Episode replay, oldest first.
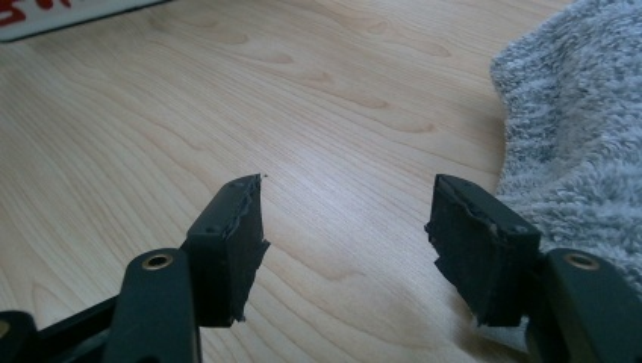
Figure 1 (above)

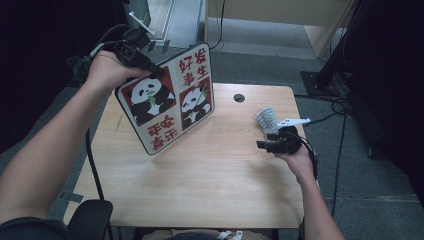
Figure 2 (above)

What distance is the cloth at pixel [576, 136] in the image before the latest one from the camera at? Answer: 0.13 meters
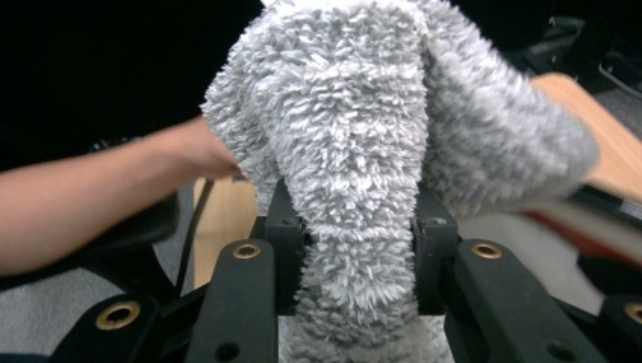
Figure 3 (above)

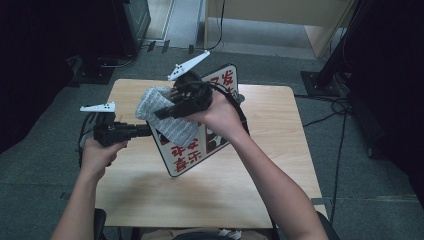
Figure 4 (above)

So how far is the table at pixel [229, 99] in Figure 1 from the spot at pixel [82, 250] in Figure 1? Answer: 0.14 meters
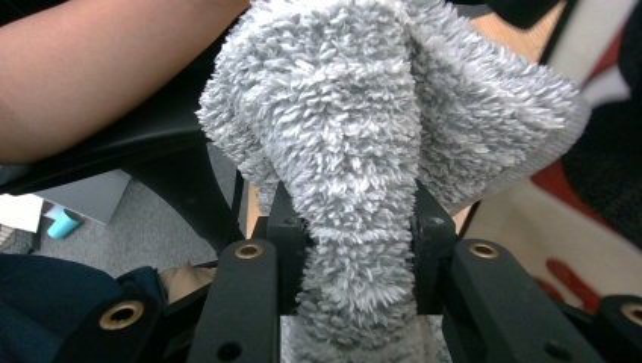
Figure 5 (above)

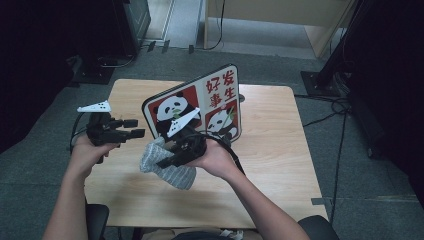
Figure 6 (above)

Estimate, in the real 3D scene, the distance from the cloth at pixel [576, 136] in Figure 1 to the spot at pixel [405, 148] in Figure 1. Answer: 0.08 meters
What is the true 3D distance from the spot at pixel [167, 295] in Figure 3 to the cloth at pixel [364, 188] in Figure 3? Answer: 0.51 meters
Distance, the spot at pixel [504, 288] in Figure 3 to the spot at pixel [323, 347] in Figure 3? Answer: 0.04 meters
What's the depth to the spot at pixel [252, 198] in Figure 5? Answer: 0.33 meters
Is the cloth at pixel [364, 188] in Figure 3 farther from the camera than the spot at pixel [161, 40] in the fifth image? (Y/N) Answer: N
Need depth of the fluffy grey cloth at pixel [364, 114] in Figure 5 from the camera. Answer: 0.08 meters
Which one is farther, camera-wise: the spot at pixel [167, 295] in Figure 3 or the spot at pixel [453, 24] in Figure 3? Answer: the spot at pixel [167, 295] in Figure 3
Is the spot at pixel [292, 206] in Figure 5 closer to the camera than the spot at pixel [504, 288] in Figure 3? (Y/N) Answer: N
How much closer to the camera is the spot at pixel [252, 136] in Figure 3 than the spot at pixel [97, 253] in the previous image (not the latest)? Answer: 1.12 meters
